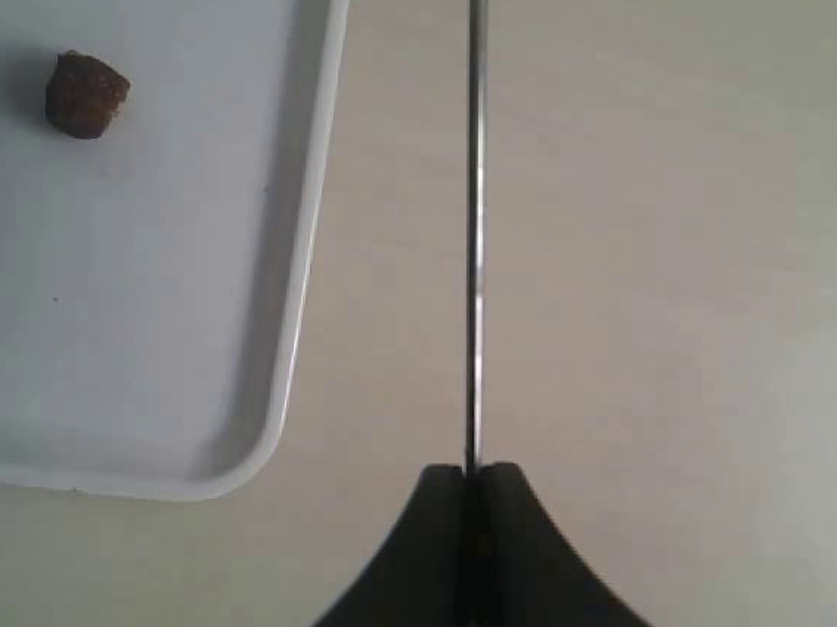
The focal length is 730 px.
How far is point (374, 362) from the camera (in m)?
0.263
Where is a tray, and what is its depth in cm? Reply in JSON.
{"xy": [290, 331], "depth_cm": 25.3}
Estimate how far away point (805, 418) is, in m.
0.291
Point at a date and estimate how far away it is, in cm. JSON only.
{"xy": [87, 95], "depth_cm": 23.2}
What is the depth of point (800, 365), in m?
0.291
